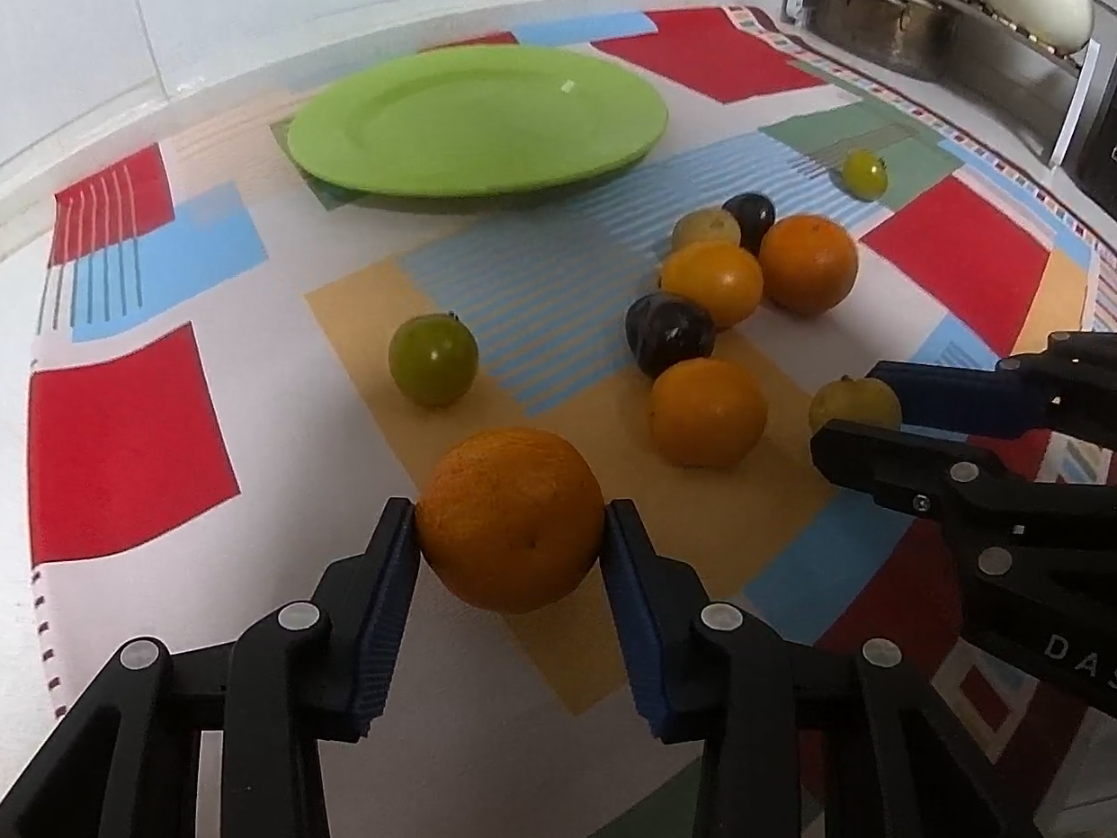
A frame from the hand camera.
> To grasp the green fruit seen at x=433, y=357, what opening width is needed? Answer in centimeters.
2.8
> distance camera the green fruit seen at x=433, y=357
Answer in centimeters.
16.4
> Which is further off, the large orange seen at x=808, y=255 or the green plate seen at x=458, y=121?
green plate
